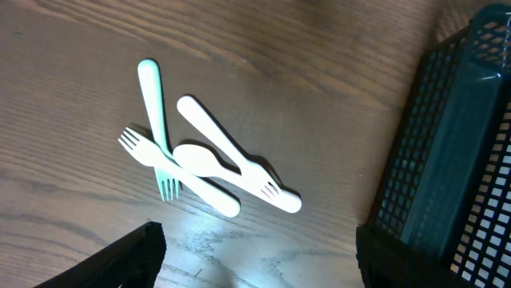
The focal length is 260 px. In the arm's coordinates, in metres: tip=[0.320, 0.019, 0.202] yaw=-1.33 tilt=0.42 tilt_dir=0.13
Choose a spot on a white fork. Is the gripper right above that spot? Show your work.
White fork: pixel (144, 150)
Spot straight below the gripper: (248, 167)
Error right in the picture ≈ -0.114 m
Error up in the picture ≈ 0.018 m
Picture right, in the arm's axes = (cos(yaw), sin(yaw)) = (cos(-1.33), sin(-1.33)) = (0.238, -0.971)
Picture up, in the arm's axes = (-sin(yaw), cos(yaw)) = (0.971, 0.238)
Move = error right × picture right + error up × picture up = -0.114 × (0.238, -0.971) + 0.018 × (0.971, 0.238) = (-0.010, 0.115) m
Target = tip + move = (0.320, 0.019) + (-0.010, 0.115) = (0.310, 0.134) m
Distance to move = √((-0.010)² + 0.115²) = 0.115 m
Lined up (within 0.02 m)? 0.115 ≥ 0.02, so no
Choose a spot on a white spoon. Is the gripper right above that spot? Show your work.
White spoon: pixel (194, 157)
Spot straight below the gripper: (248, 167)
Error right in the picture ≈ -0.060 m
Error up in the picture ≈ 0.011 m
Picture right, in the arm's axes = (cos(yaw), sin(yaw)) = (cos(-1.33), sin(-1.33)) = (0.238, -0.971)
Picture up, in the arm's axes = (-sin(yaw), cos(yaw)) = (0.971, 0.238)
Move = error right × picture right + error up × picture up = -0.060 × (0.238, -0.971) + 0.011 × (0.971, 0.238) = (-0.004, 0.061) m
Target = tip + move = (0.320, 0.019) + (-0.004, 0.061) = (0.316, 0.080) m
Distance to move = √((-0.004)² + 0.061²) = 0.061 m
Lined up (within 0.02 m)? 0.061 ≥ 0.02, so no
